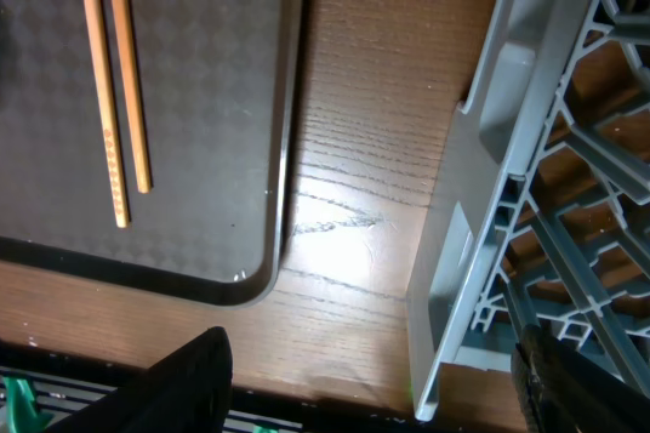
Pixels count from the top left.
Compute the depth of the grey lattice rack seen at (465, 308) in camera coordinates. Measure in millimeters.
166 mm.
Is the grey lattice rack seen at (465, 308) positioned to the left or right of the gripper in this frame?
Right.
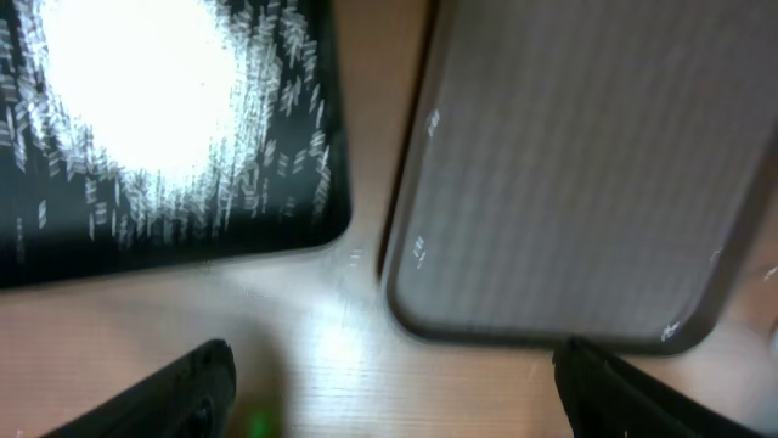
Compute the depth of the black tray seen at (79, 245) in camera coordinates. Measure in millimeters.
226 mm.
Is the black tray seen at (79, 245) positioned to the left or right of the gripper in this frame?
Left.
